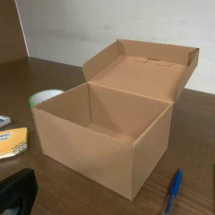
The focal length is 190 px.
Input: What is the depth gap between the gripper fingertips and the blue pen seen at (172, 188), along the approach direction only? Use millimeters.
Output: About 141 mm.
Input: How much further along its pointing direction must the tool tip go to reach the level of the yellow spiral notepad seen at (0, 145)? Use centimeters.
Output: About 22.4 cm.
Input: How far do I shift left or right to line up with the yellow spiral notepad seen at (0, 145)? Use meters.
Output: Left 0.244 m.
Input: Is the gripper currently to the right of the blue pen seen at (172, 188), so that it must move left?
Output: No.
